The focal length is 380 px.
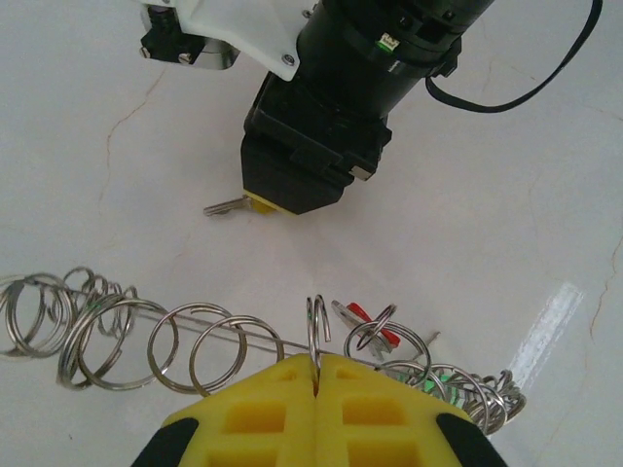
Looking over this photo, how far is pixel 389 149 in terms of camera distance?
280 mm

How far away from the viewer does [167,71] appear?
30.1 cm

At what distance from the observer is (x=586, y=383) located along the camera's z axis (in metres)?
0.23

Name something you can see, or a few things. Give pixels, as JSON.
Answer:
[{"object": "keyring", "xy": [195, 318]}]

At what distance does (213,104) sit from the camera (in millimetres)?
291

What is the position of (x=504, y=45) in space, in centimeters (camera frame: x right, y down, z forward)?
(15.9, -15.5, 31.2)

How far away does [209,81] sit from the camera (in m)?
0.30

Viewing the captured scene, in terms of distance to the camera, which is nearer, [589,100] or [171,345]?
[171,345]

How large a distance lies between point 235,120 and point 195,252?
4.13 inches

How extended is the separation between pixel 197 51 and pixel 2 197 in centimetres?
19.9

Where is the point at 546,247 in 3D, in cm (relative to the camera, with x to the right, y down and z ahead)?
(15.9, 1.0, 25.7)

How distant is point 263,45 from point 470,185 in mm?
181

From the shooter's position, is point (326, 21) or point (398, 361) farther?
point (398, 361)

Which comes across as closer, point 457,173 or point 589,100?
point 457,173

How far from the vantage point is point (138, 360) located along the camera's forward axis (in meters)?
0.23

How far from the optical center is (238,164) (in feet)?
0.90

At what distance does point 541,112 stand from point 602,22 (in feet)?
0.37

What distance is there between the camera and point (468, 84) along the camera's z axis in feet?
0.98
